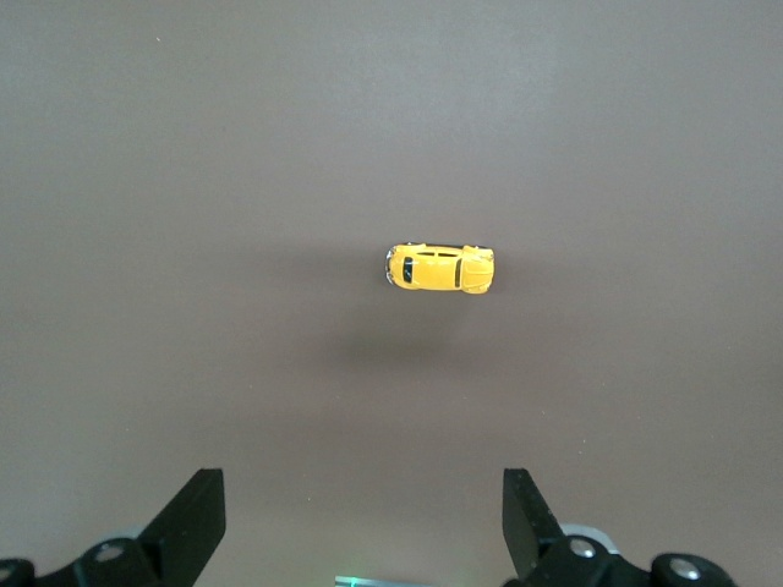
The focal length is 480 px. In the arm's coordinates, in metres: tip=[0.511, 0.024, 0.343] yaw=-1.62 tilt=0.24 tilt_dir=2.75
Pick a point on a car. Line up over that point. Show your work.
Car: at (441, 268)
Where the gripper would land: (411, 259)
Offset right in the picture ≈ 0.030 m
Offset up in the picture ≈ -0.008 m
Picture right, in the arm's axes = (cos(yaw), sin(yaw)) = (cos(-1.62), sin(-1.62)) = (-0.049, -0.999)
Picture up, in the arm's axes = (-sin(yaw), cos(yaw)) = (0.999, -0.049)
Move = offset right * picture right + offset up * picture up = 0.030 * (-0.049, -0.999) + (-0.008) * (0.999, -0.049) = (-0.009, -0.030) m
Target = tip + move = (0.511, 0.024) + (-0.009, -0.030) = (0.502, -0.006) m
Length of the move = sqrt((-0.009)^2 + (-0.030)^2) = 0.031 m
Lined up to begin with (within 0.02 m)? 0.031 >= 0.02, so no
